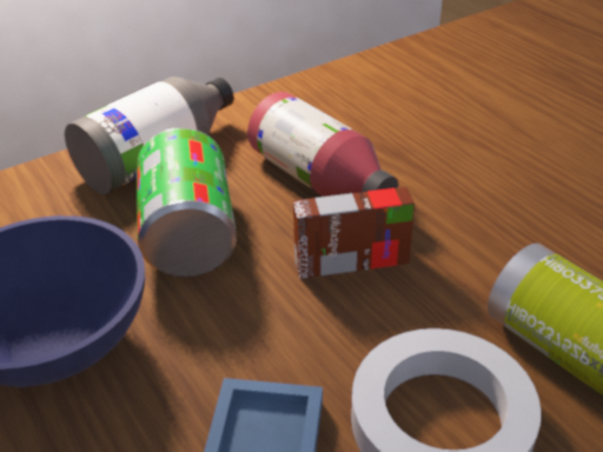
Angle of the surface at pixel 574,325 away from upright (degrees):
39
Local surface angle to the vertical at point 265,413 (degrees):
90
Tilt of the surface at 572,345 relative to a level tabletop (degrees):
73
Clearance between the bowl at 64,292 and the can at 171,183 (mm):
15
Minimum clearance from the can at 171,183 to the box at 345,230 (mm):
45
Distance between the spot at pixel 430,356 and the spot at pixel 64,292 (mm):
272
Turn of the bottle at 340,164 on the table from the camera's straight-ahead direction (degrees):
39
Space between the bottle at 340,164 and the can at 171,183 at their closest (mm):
45
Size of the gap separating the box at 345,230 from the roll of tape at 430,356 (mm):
90
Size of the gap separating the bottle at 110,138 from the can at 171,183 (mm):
15
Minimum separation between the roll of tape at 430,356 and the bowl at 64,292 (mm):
148
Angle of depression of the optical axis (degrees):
39
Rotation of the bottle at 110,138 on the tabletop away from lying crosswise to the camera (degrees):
47
